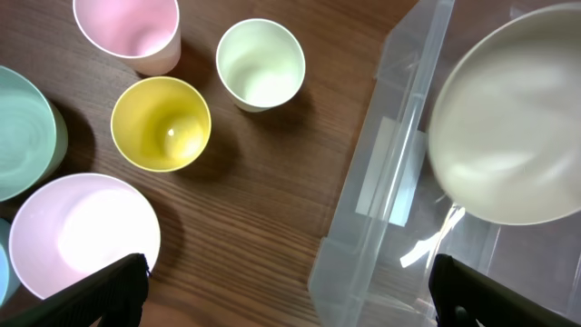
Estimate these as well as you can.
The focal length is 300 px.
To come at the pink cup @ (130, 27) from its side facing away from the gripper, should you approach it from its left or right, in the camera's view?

Left.

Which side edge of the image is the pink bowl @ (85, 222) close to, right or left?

Left.

